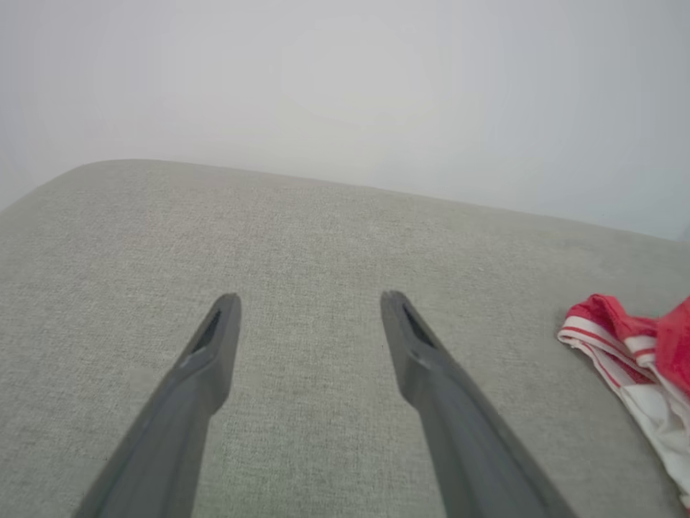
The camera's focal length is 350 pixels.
The front-to-back separation from pixel column 203, row 358 back to pixel column 293, row 302 is 18.2 centimetres.
The front-to-back separation from pixel column 677, row 344 back to pixel column 261, row 215 is 13.1 centimetres.
The front-to-back separation from pixel column 330, row 444 back to pixel column 483, row 336 is 7.3 centimetres.
As the crow flies, pixel column 330, row 444 to pixel column 662, row 392 is 21.2 centimetres.
Pixel column 662, row 392 lies at roughly 23.3 centimetres from the camera.
